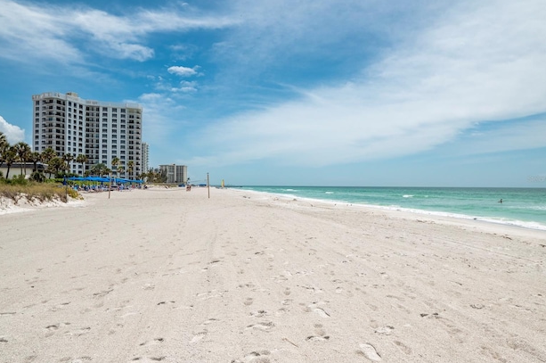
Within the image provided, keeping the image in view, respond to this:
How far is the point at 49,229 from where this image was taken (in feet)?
33.1

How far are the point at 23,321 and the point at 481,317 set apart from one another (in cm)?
571

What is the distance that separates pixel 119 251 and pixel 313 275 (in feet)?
15.4

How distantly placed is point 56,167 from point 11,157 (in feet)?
71.2

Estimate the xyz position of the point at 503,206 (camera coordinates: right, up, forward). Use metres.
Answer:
(25.32, -2.77, 33.04)

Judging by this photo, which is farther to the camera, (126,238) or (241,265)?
(126,238)

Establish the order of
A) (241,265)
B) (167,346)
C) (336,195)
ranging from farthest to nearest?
1. (336,195)
2. (241,265)
3. (167,346)

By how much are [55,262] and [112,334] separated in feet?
12.8

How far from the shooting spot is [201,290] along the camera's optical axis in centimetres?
463

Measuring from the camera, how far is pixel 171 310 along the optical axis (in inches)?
153

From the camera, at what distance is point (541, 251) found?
8.86 meters

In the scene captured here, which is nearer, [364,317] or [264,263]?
[364,317]

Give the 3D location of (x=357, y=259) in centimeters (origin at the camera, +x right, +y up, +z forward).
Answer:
(188, -173, 672)

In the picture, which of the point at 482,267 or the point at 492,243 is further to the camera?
the point at 492,243

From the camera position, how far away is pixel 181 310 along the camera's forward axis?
3.89 meters

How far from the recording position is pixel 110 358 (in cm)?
286

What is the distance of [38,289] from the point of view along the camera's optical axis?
15.3 feet

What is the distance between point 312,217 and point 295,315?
12159mm

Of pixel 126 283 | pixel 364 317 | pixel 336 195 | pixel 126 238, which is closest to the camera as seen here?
pixel 364 317

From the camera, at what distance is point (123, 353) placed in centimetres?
294

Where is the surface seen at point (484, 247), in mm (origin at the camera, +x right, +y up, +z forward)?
(6344, -1981, 9019)

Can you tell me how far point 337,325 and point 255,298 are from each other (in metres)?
1.27

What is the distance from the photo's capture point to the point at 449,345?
324 centimetres
